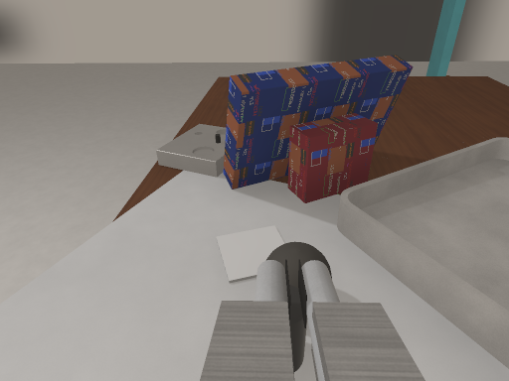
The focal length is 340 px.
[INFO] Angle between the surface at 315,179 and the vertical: 0°
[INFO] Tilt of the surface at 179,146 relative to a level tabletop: 0°
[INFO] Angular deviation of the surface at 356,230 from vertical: 0°
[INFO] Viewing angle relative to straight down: 59°
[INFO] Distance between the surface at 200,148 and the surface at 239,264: 18.2 cm
